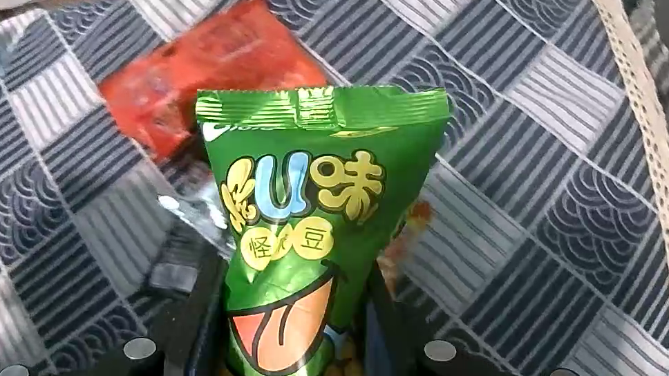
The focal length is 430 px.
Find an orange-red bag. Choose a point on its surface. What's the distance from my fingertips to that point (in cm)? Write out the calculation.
Where the fingertips would meet: pixel (292, 282), depth: about 12.9 cm
Orange-red bag: pixel (240, 48), depth: about 30.5 cm
Ahead = object depth - fingertip depth = 30.5 - 12.9 = 17.6 cm
Right of the fingertips: about -3.7 cm
Down from the fingertips: about -12.2 cm
Total distance = sqrt(ahead^2 + right^2 + down^2) = sqrt(17.6^2 + (-3.7)^2 + (-12.2)^2) = 21.7 cm
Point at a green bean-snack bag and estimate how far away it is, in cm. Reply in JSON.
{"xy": [321, 173], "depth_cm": 10.3}
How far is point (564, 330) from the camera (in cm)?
20.8
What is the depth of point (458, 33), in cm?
30.8
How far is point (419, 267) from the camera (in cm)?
24.8
